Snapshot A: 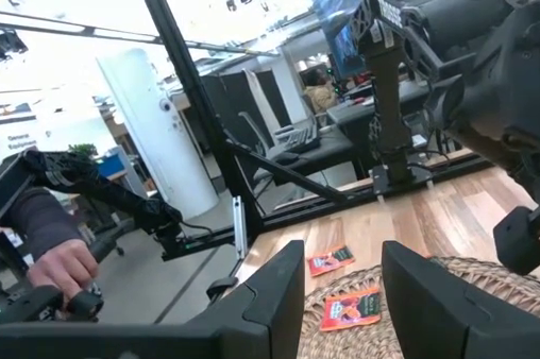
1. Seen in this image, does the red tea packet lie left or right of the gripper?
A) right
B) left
A
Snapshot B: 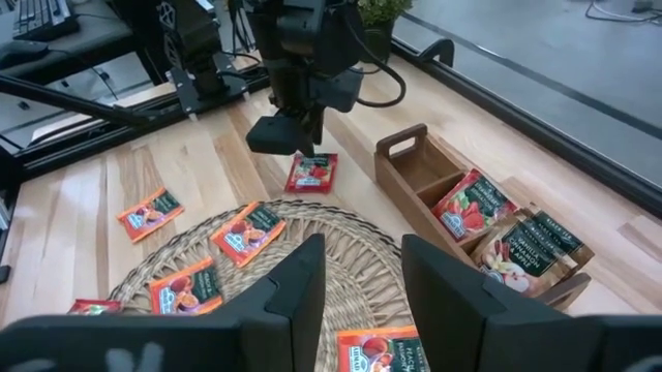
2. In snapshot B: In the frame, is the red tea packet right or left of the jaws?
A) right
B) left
B
